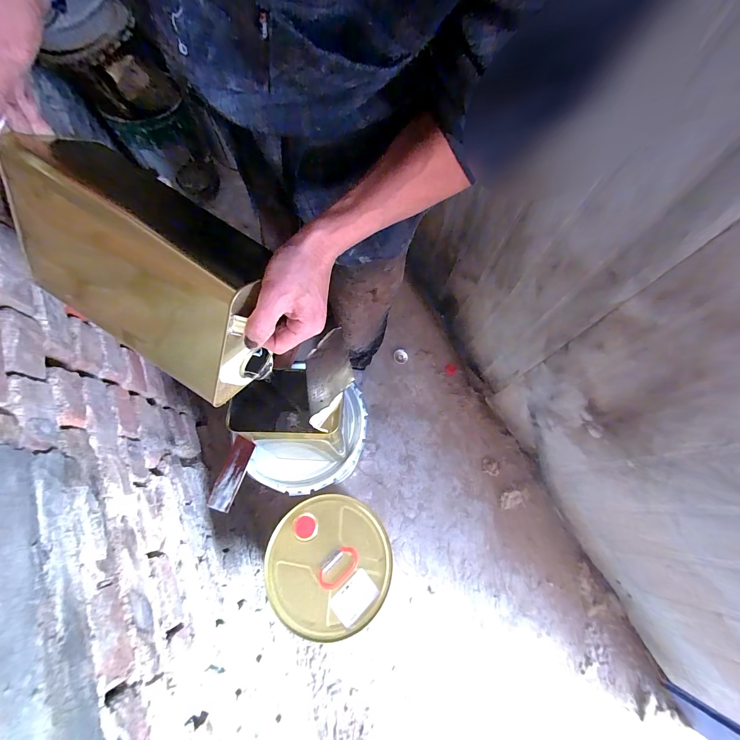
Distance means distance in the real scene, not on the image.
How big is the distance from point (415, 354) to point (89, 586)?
989mm

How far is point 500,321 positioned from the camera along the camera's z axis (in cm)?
85.5

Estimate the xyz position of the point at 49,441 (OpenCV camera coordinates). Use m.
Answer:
(-0.460, 0.103, 0.457)

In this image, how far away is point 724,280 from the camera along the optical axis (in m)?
0.419

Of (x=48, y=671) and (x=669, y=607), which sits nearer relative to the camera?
(x=48, y=671)

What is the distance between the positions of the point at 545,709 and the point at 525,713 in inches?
2.10

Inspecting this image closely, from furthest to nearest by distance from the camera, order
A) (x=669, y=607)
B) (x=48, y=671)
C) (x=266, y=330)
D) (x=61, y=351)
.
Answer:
(x=669, y=607)
(x=61, y=351)
(x=48, y=671)
(x=266, y=330)

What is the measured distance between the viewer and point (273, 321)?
29.3 centimetres

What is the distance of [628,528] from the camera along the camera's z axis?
69.8cm

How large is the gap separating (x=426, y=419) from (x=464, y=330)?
327mm

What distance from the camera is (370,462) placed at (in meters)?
1.059

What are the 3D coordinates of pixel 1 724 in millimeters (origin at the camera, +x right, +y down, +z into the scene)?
(-325, 313, 281)

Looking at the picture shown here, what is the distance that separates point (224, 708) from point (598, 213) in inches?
41.66

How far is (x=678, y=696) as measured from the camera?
776 millimetres

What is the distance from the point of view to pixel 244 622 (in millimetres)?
737

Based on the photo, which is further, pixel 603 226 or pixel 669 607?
pixel 669 607

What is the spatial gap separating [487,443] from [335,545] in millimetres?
605

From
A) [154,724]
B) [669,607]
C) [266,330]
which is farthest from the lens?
[669,607]

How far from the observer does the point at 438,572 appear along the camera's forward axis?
93.4 centimetres

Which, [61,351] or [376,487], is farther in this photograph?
[376,487]

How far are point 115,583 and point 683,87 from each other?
99.5 cm

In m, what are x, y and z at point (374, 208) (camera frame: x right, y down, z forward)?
(0.005, -0.149, 0.294)

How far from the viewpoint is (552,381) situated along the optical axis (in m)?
0.769
